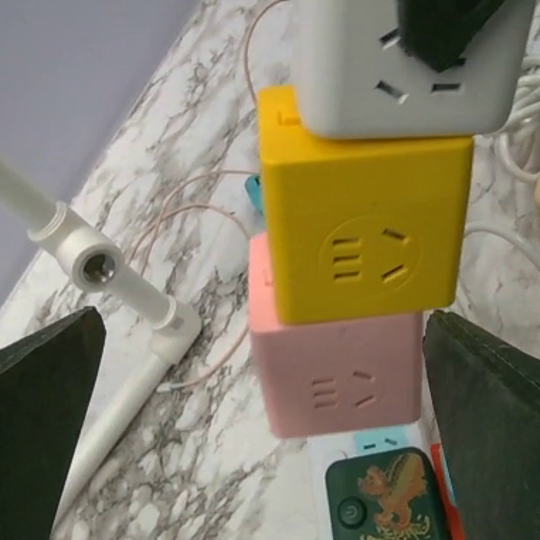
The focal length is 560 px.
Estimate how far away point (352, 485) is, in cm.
29.1
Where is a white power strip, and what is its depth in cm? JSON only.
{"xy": [362, 88], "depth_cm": 13.6}
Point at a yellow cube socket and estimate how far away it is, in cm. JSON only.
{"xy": [364, 214], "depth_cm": 15.7}
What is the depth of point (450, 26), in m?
0.121
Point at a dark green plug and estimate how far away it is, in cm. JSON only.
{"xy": [390, 530], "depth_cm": 27.3}
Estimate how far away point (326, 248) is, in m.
0.163
